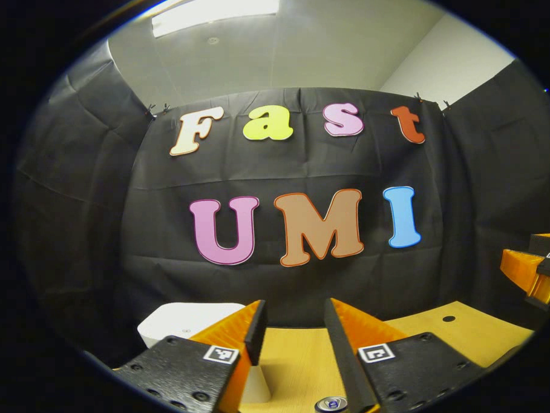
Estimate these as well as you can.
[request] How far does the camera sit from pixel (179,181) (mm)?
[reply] 784 millimetres
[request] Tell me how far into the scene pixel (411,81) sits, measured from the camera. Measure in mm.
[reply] 999 millimetres
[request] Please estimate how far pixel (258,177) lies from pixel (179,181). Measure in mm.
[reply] 372 millimetres
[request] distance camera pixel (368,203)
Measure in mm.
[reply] 662 millimetres
